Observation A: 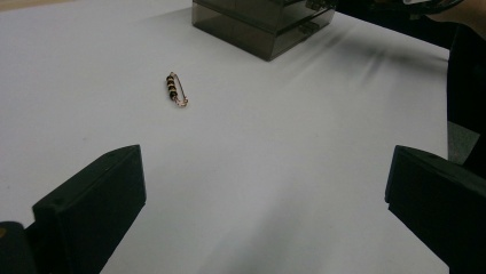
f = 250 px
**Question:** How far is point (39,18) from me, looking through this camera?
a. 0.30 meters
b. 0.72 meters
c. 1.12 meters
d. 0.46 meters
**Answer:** a.

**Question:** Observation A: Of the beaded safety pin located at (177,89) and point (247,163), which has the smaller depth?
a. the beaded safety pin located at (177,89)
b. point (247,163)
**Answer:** b.

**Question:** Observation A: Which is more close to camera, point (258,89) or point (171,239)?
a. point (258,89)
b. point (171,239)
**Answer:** b.

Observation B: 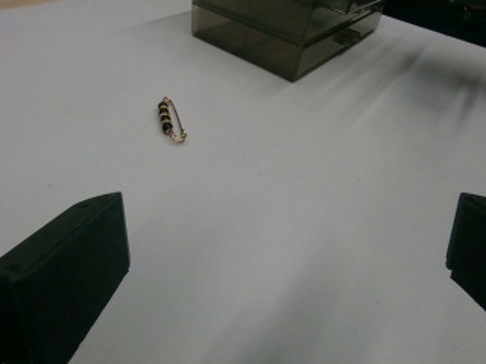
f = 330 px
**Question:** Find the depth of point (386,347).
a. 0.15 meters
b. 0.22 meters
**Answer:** a.

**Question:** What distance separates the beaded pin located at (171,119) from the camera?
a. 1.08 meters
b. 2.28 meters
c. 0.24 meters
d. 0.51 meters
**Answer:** c.

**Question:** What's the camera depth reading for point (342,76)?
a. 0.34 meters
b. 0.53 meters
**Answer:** a.

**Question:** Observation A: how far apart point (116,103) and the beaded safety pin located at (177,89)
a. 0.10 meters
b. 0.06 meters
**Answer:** b.

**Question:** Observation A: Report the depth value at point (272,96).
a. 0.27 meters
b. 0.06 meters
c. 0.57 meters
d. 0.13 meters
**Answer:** a.

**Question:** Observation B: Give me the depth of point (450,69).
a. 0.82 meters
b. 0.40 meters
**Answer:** b.

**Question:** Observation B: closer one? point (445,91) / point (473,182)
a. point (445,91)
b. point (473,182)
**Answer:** b.

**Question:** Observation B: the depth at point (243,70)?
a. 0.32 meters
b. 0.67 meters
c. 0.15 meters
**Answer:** a.

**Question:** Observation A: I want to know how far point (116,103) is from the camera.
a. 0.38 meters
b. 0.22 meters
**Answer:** b.

